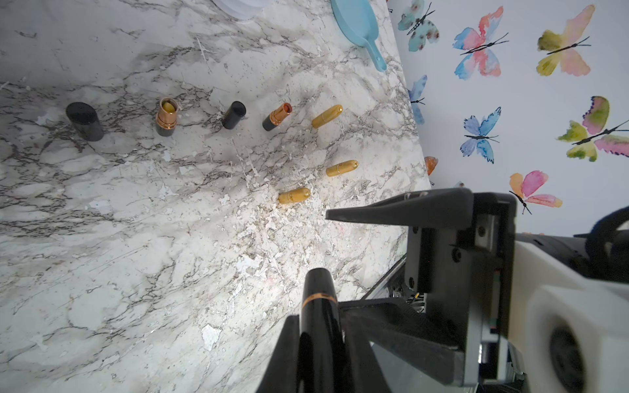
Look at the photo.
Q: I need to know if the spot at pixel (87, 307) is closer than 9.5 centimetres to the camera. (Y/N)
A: N
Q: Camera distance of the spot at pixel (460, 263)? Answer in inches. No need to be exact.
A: It's about 5 inches away.
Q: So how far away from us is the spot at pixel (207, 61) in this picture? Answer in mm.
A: Roughly 315 millimetres.
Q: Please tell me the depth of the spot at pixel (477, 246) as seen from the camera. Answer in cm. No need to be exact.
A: It's roughly 12 centimetres from the lens.
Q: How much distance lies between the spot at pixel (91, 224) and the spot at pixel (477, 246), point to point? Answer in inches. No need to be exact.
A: 13 inches or so.
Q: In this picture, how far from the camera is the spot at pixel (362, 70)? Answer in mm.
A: Estimated at 545 millimetres.
